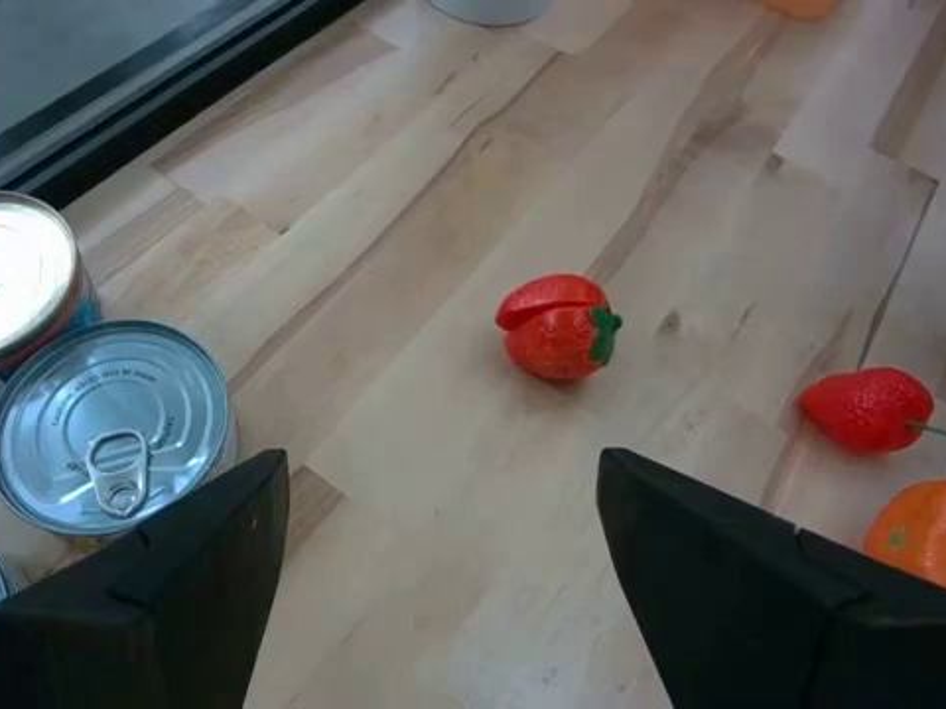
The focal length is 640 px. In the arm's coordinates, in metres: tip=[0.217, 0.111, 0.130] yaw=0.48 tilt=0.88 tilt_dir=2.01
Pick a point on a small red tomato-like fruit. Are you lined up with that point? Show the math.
Small red tomato-like fruit: pixel (566, 288)
Going straight down, the gripper lands at: (400, 613)
Gap right in the image ≈ 0.068 m
Gap up in the image ≈ 0.121 m
Image right, in the arm's axes = (cos(yaw), sin(yaw)) = (cos(0.48), sin(0.48)) = (0.887, 0.462)
Image up, in the arm's axes = (-sin(yaw), cos(yaw)) = (-0.462, 0.887)
Move = gap right × image right + gap up × image up = 0.068 × (0.887, 0.462) + 0.121 × (-0.462, 0.887) = (0.004, 0.139) m
Goal = tip + move = (0.217, 0.111) + (0.004, 0.139) = (0.221, 0.250) m
Length of the move = √(0.004² + 0.139²) = 0.139 m
Lined up (within 0.02 m)? 0.139 ≥ 0.02, so no
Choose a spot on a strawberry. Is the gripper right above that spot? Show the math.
Strawberry: pixel (864, 404)
Going straight down, the gripper lands at: (400, 613)
Gap right in the image ≈ 0.190 m
Gap up in the image ≈ 0.077 m
Image right, in the arm's axes = (cos(yaw), sin(yaw)) = (cos(0.48), sin(0.48)) = (0.887, 0.462)
Image up, in the arm's axes = (-sin(yaw), cos(yaw)) = (-0.462, 0.887)
Move = gap right × image right + gap up × image up = 0.190 × (0.887, 0.462) + 0.077 × (-0.462, 0.887) = (0.133, 0.156) m
Goal = tip + move = (0.217, 0.111) + (0.133, 0.156) = (0.350, 0.267) m
Length of the move = √(0.133² + 0.156²) = 0.205 m
Lined up (within 0.02 m)? 0.205 ≥ 0.02, so no
